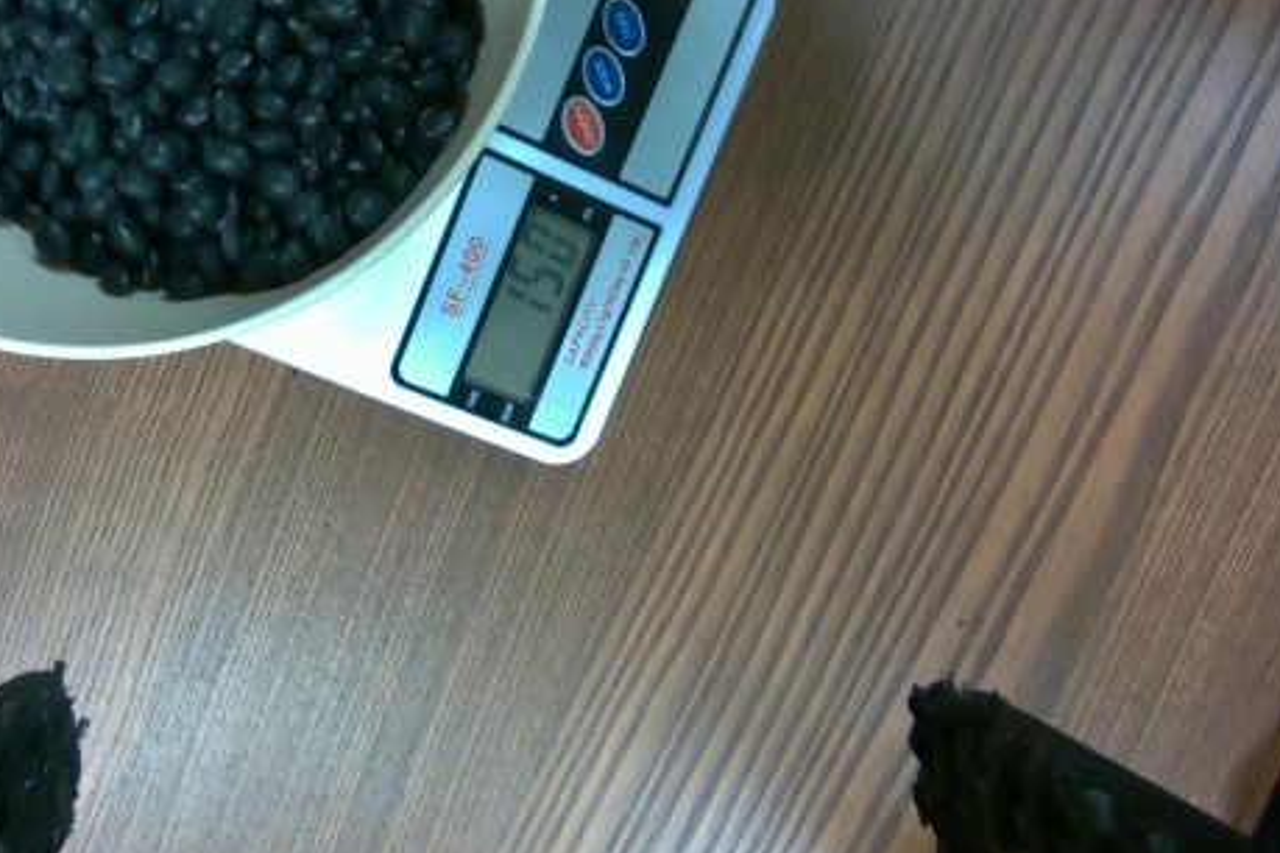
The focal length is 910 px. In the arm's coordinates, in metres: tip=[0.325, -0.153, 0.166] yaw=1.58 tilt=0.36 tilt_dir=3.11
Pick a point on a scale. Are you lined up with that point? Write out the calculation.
Scale: pixel (489, 330)
Spot straight below the gripper: (503, 465)
Offset right in the image ≈ -0.005 m
Offset up in the image ≈ 0.041 m
Image right, in the arm's axes = (cos(yaw), sin(yaw)) = (cos(1.58), sin(1.58)) = (-0.009, 1.000)
Image up, in the arm's axes = (-sin(yaw), cos(yaw)) = (-1.000, -0.009)
Move = offset right × image right + offset up × image up = -0.005 × (-0.009, 1.000) + 0.041 × (-1.000, -0.009) = (-0.041, -0.005) m
Target = tip + move = (0.325, -0.153) + (-0.041, -0.005) = (0.284, -0.158) m
Length of the move = √((-0.041)² + (-0.005)²) = 0.041 m
Lined up (within 0.02 m)? 0.041 ≥ 0.02, so no
